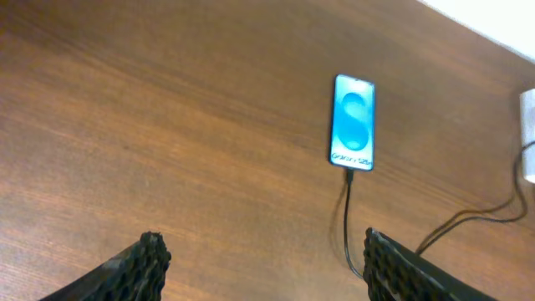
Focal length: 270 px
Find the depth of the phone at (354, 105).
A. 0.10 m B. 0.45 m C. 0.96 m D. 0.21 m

B

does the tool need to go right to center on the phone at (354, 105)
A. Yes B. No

A

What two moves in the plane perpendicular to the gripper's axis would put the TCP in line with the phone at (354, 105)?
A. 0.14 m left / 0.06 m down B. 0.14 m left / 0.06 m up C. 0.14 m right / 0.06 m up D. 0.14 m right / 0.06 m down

D

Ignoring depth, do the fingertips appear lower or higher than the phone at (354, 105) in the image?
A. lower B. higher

A

